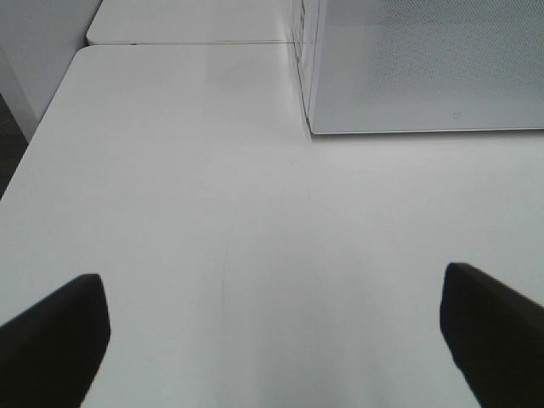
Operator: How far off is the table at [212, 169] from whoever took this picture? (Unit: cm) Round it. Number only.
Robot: 50
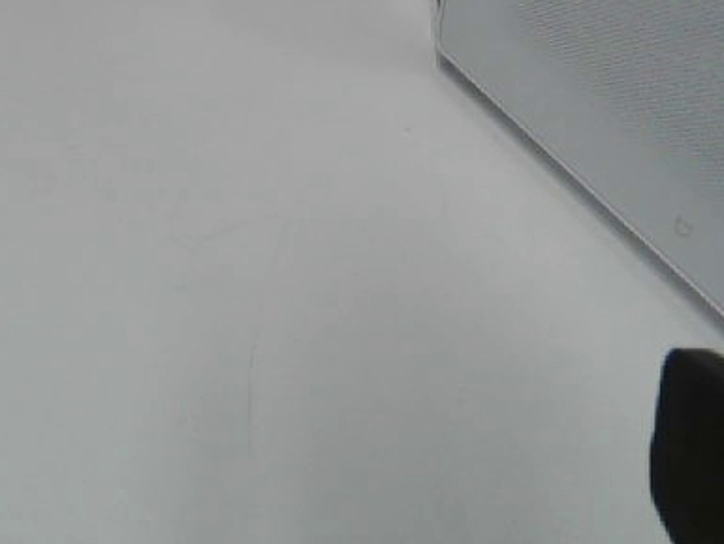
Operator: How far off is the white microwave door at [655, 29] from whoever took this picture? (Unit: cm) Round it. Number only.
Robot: 39
